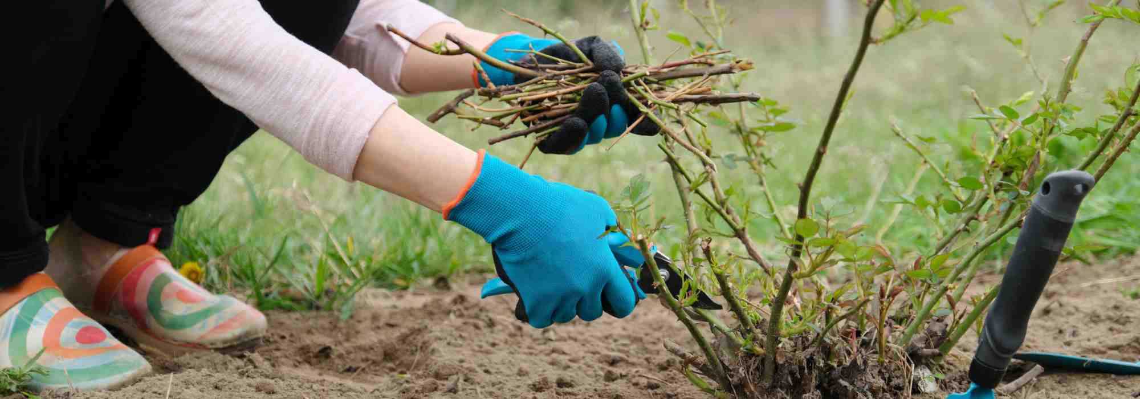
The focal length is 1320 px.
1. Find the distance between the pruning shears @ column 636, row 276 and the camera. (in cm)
105.7
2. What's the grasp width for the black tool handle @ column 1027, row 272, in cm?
2.9
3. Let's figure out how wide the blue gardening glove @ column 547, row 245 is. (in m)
0.098
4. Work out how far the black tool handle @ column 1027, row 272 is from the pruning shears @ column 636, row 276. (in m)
0.303
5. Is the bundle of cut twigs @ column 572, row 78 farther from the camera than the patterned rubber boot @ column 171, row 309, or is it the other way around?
patterned rubber boot
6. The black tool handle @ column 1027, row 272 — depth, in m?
0.905
